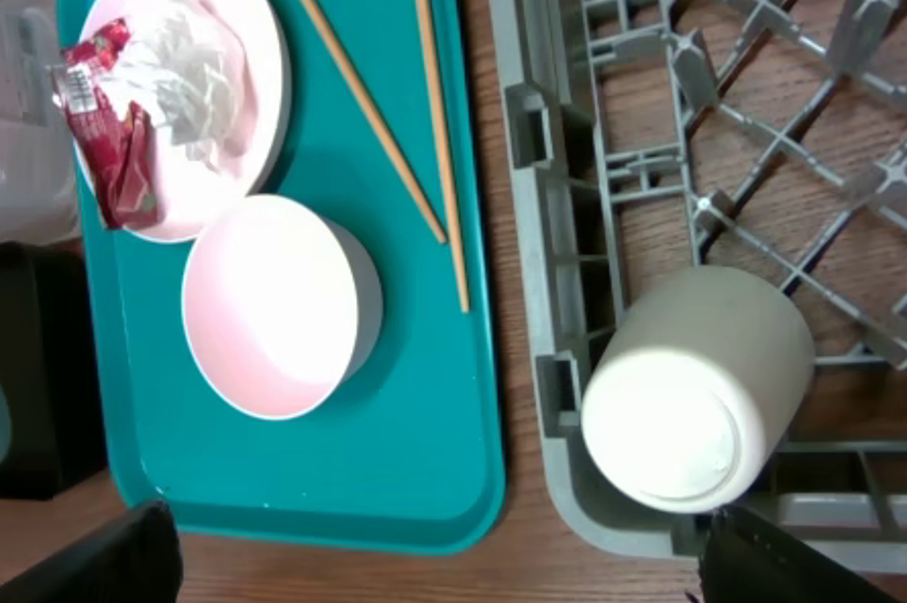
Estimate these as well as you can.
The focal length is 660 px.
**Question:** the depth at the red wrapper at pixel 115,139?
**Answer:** Roughly 42.8 centimetres.

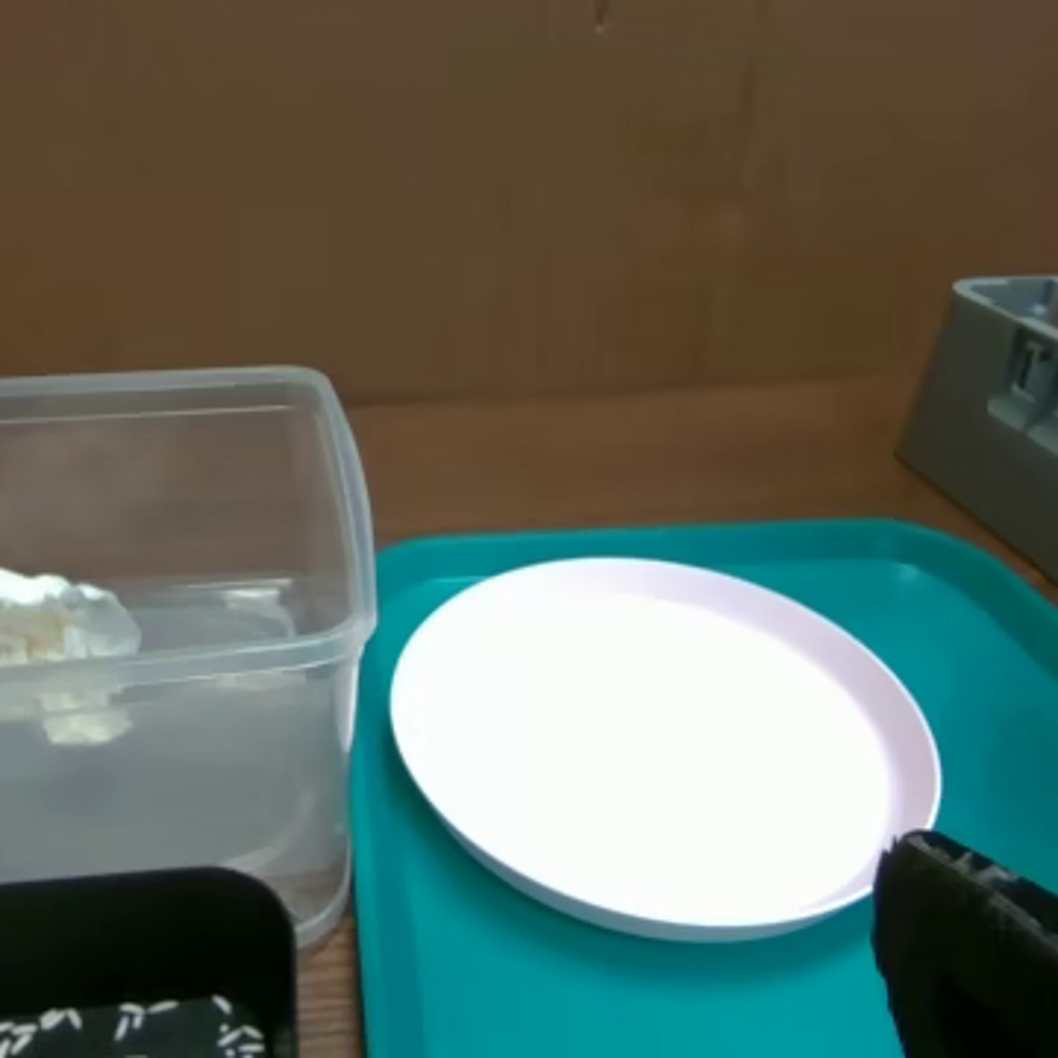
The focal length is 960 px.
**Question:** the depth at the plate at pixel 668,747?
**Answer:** Roughly 34.0 centimetres.

